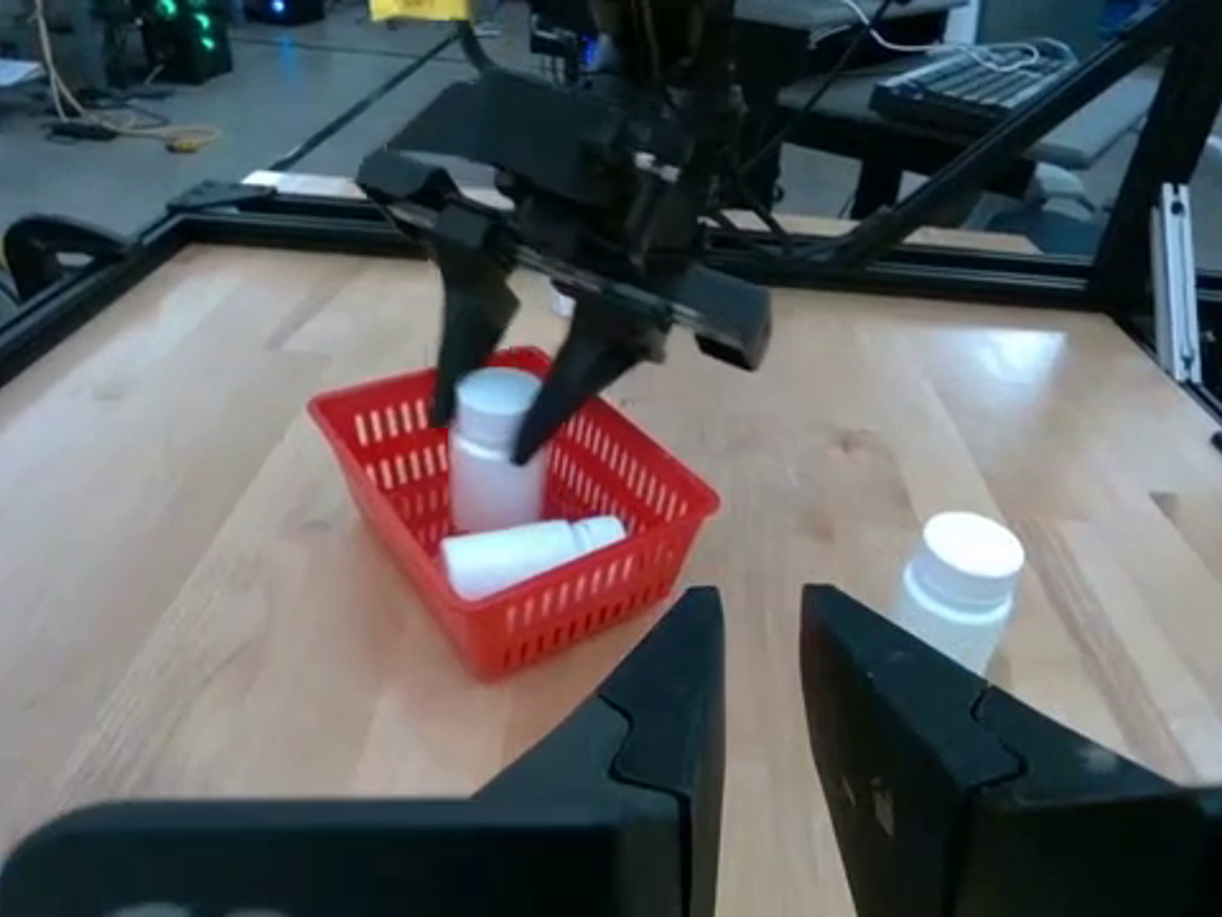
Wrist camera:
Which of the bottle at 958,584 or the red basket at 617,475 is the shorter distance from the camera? The bottle
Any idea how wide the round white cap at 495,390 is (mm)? ~29 millimetres
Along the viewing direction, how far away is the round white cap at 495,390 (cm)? ~33.6 centimetres
